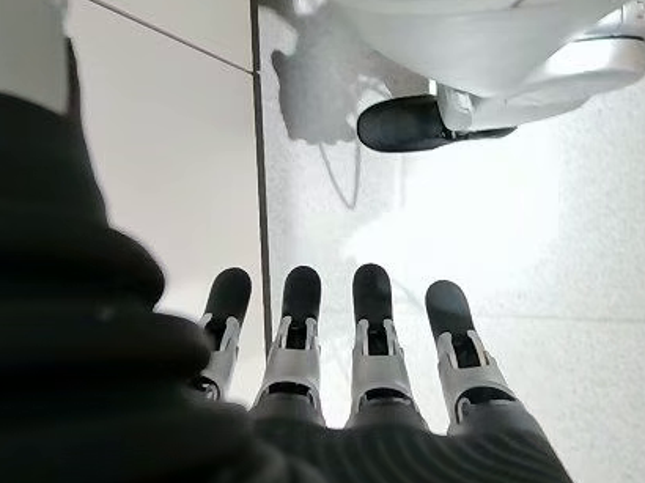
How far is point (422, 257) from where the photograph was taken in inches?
24.02

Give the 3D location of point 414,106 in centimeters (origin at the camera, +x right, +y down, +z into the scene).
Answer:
(10.6, -15.4, 54.1)

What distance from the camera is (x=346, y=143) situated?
597 millimetres

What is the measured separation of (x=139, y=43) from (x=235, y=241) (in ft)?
0.714

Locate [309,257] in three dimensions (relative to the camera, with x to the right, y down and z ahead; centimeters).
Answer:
(-1.6, 1.9, 62.9)

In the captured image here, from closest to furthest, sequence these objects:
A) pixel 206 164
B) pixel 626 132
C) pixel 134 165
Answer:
1. pixel 134 165
2. pixel 206 164
3. pixel 626 132

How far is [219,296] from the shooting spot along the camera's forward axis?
5.48 inches

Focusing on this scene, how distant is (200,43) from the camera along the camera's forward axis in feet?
1.274

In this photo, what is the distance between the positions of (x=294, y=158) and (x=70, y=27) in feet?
1.233

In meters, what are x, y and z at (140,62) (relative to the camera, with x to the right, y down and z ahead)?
(-0.117, -0.116, 0.309)

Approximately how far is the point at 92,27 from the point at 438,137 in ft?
1.239

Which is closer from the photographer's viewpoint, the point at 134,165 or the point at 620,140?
the point at 134,165

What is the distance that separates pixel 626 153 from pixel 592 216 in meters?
0.079

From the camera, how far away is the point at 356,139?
59.5 centimetres

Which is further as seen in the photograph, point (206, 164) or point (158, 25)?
point (206, 164)

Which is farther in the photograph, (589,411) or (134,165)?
(589,411)

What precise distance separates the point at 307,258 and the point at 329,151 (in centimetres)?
13.9

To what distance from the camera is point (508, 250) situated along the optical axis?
1.944 feet

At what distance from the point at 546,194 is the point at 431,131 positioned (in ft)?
0.522

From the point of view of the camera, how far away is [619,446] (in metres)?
0.618

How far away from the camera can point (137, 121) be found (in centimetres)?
30.8

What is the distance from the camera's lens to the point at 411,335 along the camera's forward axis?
2.068 feet

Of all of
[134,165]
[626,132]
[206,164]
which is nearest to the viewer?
[134,165]
